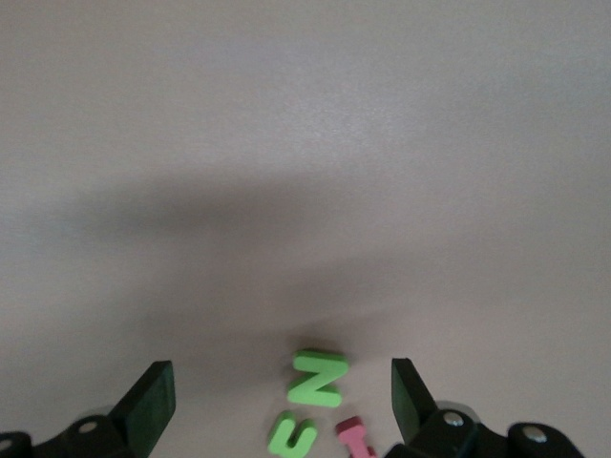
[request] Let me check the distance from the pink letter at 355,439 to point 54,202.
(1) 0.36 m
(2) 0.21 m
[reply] 2
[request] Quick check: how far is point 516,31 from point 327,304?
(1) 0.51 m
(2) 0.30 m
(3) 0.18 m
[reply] 3
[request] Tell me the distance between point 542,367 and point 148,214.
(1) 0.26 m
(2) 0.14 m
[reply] 1
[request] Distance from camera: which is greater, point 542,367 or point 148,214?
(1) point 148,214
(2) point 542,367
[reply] 2
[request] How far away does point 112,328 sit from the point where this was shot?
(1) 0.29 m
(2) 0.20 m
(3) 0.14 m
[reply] 2
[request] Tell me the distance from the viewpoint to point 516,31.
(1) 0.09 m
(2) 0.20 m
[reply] 2
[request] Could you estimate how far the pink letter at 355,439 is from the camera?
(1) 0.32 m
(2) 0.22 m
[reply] 2
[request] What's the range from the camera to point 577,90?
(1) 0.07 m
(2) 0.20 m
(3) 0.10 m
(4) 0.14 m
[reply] 2
